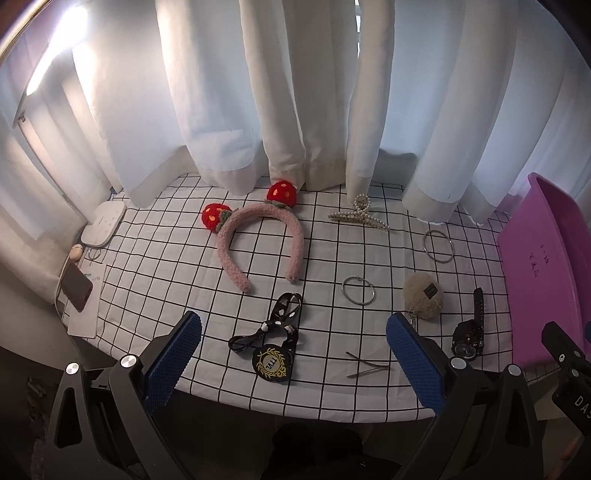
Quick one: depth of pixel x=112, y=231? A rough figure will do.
17 inches
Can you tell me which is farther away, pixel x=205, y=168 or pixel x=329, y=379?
pixel x=205, y=168
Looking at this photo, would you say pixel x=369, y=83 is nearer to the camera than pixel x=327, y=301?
yes
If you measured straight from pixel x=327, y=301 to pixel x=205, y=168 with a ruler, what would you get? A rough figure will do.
14 inches
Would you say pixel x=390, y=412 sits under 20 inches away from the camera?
yes
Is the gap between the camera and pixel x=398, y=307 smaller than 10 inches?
no
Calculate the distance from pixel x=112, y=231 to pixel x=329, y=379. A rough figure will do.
22 inches
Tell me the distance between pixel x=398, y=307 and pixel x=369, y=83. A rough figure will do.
13 inches
